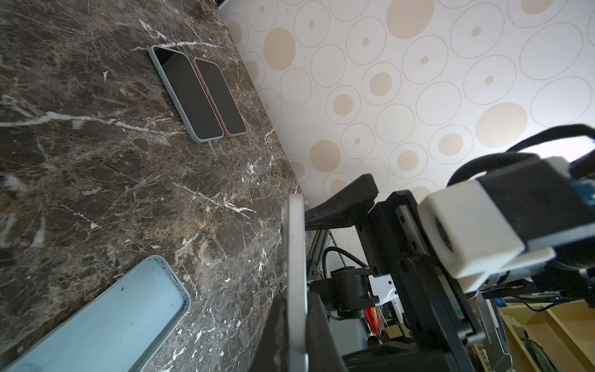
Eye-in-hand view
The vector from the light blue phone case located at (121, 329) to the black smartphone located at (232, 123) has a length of 34.5 cm.
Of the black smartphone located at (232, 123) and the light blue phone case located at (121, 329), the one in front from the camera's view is the light blue phone case.
